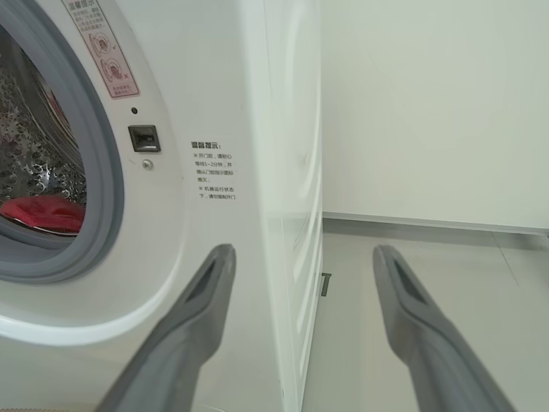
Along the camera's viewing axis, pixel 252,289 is 302 mm out.
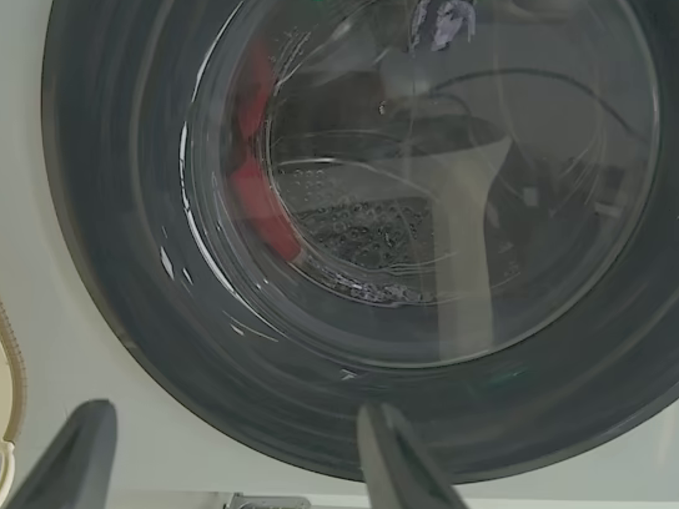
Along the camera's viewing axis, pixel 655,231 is 407 mm out.
